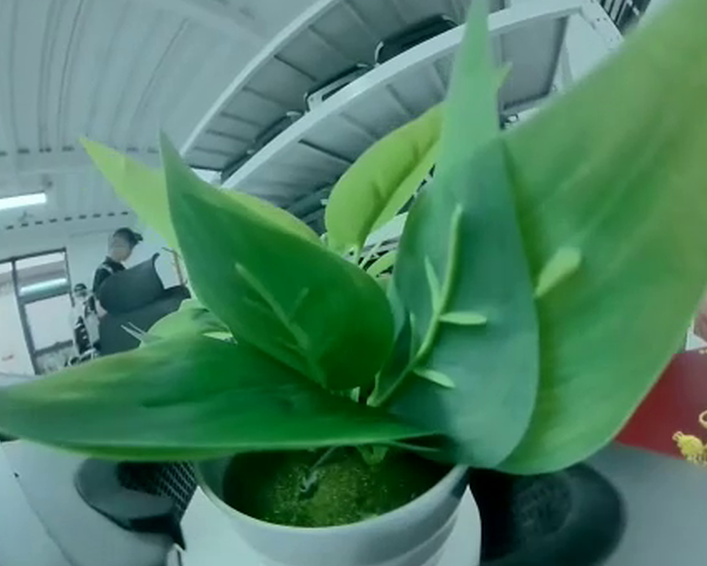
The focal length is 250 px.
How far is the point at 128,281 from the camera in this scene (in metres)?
0.735

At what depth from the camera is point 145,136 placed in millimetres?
1956

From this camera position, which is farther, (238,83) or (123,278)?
(238,83)

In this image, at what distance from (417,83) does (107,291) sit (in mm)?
1331

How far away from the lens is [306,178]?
4.039 ft

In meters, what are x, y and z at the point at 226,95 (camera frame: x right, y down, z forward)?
(-0.567, -0.874, 0.916)

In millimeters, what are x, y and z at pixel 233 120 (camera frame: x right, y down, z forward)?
(-629, -882, 1122)

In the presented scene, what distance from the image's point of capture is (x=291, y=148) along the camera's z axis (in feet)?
2.820

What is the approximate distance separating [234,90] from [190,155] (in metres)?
0.589

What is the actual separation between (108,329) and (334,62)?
1.504 m

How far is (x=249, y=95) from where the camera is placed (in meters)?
0.984

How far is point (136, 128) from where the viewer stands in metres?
1.792

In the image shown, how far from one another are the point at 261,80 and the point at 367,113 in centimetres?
58.3

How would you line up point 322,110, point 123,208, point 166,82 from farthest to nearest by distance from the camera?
1. point 123,208
2. point 166,82
3. point 322,110

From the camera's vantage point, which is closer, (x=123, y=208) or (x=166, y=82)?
(x=166, y=82)

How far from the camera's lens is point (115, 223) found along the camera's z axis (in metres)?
3.102

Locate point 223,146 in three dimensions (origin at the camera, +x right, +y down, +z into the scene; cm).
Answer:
(-78.9, -84.9, 132.0)

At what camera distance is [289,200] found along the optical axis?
1489 millimetres

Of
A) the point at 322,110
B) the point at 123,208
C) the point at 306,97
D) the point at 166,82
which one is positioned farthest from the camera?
the point at 123,208

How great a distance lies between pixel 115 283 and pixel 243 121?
104.4 cm

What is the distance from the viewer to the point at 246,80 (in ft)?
2.843

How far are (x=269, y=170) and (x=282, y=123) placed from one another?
0.208 m
